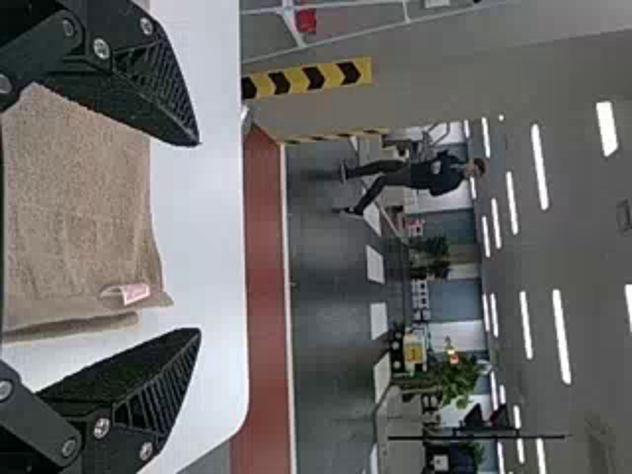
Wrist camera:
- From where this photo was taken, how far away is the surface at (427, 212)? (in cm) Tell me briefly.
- The estimated depth of the surface at (427, 212) from the camera is 1186 centimetres.
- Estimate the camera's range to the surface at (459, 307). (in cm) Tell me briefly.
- The distance between the lens and the surface at (459, 307) is 1151 centimetres.
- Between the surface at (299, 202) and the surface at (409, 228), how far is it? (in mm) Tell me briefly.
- The surface at (299, 202) lies at a distance from the surface at (409, 228) of about 8801 millimetres.
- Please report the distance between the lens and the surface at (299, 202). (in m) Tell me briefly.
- In camera coordinates, the surface at (299, 202) has a depth of 3.65 metres.
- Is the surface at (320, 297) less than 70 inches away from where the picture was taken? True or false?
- False.
